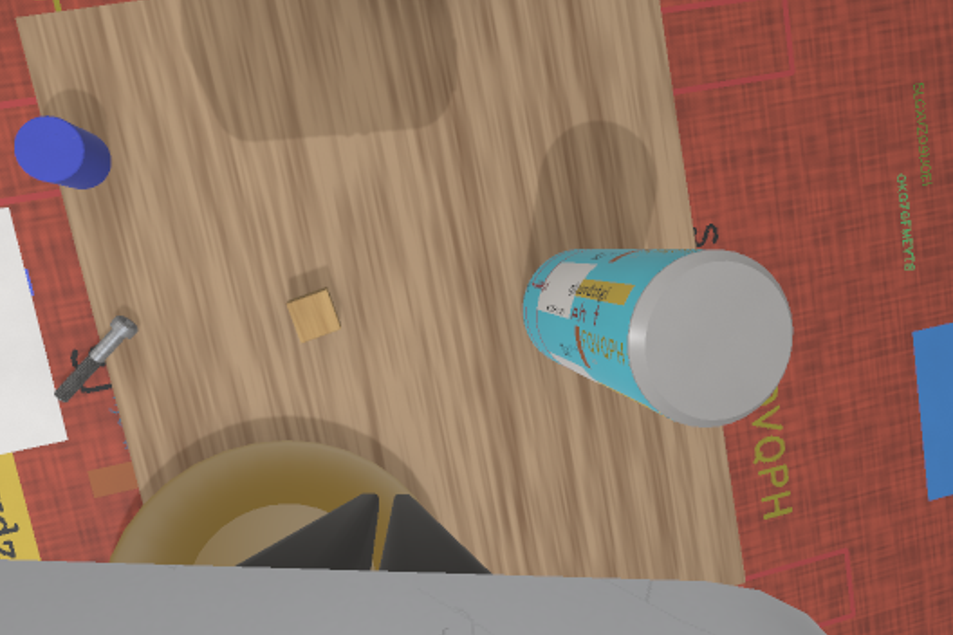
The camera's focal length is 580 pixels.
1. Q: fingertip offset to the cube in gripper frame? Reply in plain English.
Estimate: 51 mm to the left, 1 mm up and 166 mm forward.
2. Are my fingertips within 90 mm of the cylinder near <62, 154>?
No
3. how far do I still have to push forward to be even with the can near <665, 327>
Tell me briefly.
About 91 mm.
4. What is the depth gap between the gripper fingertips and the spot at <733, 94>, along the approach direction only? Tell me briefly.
Close to 247 mm.
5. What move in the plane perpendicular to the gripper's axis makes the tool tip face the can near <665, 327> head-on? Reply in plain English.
91 mm to the right and 16 mm up in the tool frame.
